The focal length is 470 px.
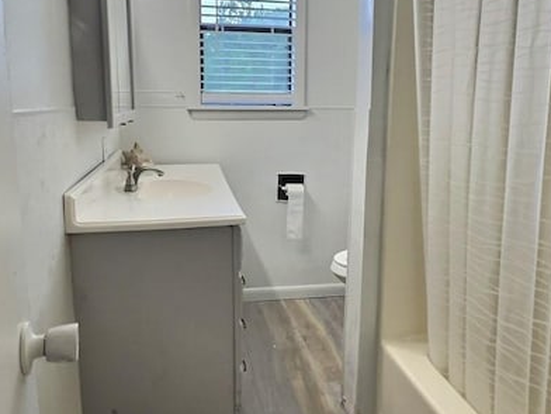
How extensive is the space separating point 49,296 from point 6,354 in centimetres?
68

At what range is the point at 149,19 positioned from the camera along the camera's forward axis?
8.48 ft

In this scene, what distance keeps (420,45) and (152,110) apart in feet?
5.67

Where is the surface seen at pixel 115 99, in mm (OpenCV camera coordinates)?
(-594, -404, 1762)

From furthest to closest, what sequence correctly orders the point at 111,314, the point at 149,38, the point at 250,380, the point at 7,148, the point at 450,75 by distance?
1. the point at 149,38
2. the point at 250,380
3. the point at 111,314
4. the point at 450,75
5. the point at 7,148

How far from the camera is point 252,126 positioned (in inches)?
111

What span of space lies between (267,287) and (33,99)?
6.95 feet

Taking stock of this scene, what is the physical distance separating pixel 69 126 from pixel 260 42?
61.9 inches

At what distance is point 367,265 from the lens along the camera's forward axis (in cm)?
175

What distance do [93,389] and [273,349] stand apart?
101 centimetres

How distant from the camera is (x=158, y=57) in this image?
8.65 feet

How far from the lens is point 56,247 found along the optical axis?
133cm

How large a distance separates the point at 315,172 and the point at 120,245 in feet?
5.39

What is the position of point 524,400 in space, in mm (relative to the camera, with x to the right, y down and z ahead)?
(582, 448, 1115)

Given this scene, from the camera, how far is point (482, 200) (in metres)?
1.17

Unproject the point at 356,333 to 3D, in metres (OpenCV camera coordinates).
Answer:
(0.31, 0.48, 1.83)

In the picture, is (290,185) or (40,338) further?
(290,185)

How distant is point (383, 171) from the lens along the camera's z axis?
168 centimetres

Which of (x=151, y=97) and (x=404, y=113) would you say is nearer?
(x=404, y=113)

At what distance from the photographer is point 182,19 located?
2629 mm

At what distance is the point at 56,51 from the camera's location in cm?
133

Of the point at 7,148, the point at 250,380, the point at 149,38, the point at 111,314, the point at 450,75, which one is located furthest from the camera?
the point at 149,38

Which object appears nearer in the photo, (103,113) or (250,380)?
(103,113)
